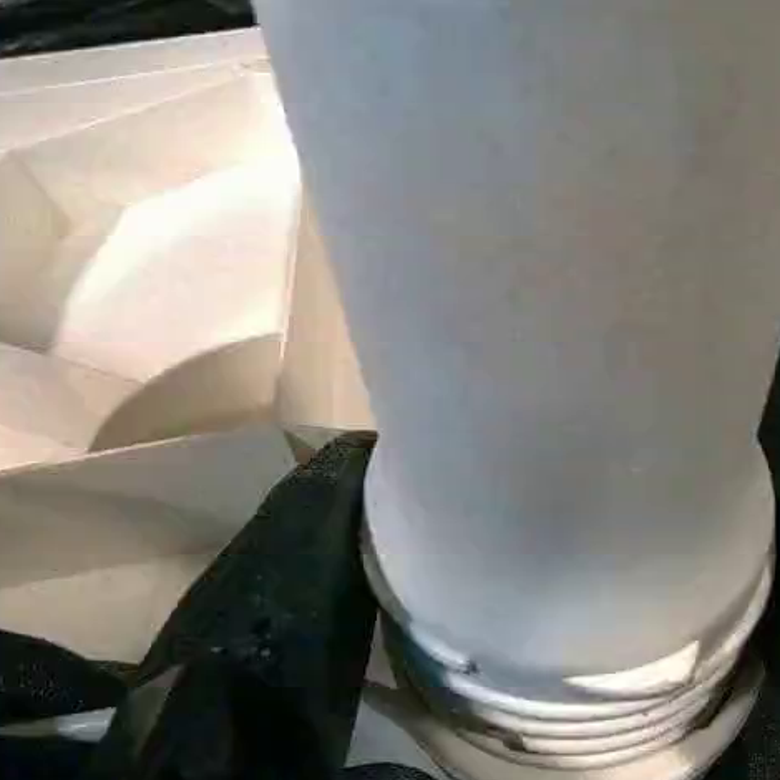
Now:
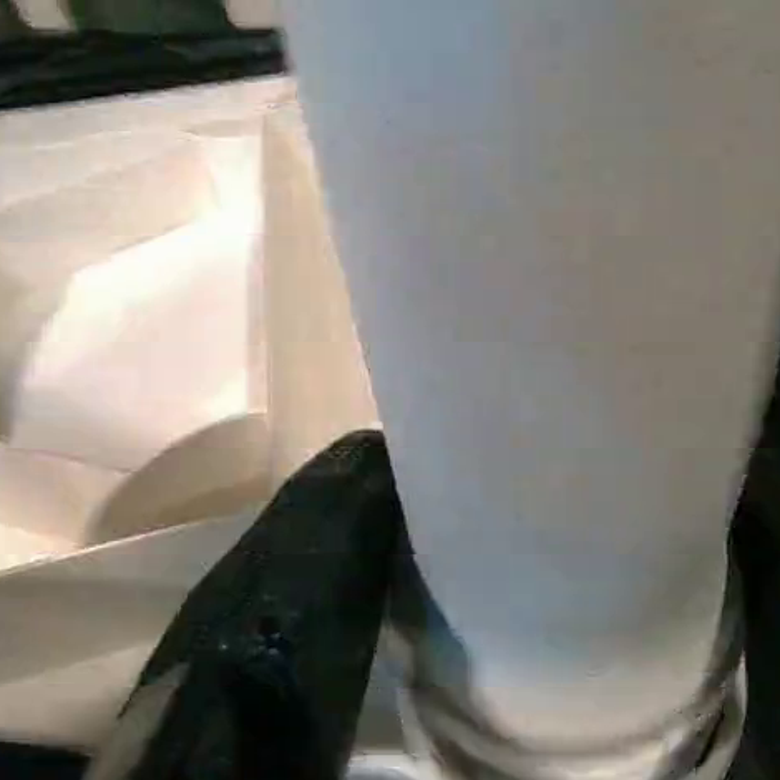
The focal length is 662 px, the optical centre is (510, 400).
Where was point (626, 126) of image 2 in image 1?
out of view
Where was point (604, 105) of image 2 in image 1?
out of view
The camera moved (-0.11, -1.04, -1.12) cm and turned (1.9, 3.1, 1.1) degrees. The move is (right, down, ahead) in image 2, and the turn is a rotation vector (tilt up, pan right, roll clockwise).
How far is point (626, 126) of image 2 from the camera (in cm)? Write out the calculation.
In image 1: out of view, so can't triangulate
Depth by eye: about 4.3 cm
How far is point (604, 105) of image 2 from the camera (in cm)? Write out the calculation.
In image 1: out of view, so can't triangulate
Depth by eye: about 4.2 cm
